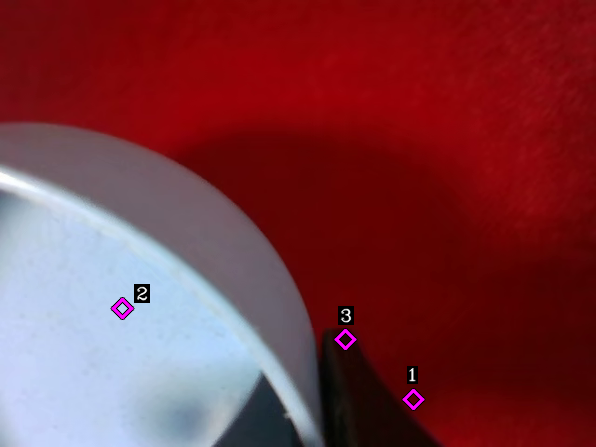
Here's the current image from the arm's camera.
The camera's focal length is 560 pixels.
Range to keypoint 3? About 109 millimeters.
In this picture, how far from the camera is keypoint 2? About 126 millimeters.
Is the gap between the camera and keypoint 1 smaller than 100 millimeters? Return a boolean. False
